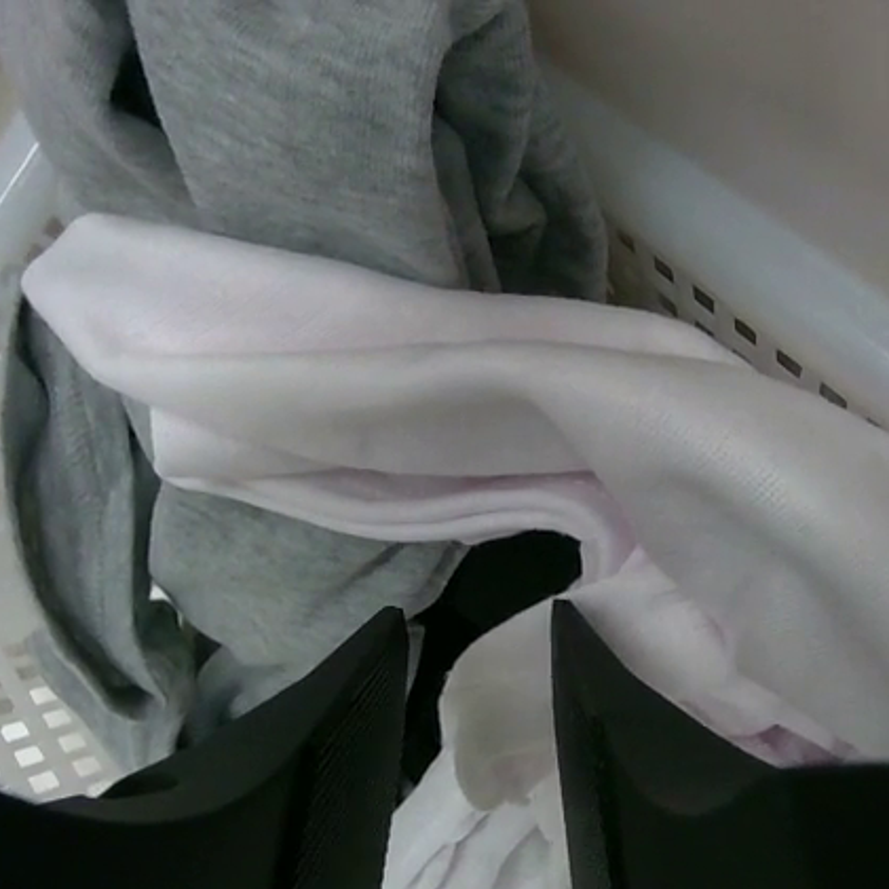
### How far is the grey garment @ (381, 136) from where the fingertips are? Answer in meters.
0.081 m

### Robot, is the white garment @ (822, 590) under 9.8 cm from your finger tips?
Yes

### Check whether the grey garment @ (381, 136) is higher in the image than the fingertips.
Yes

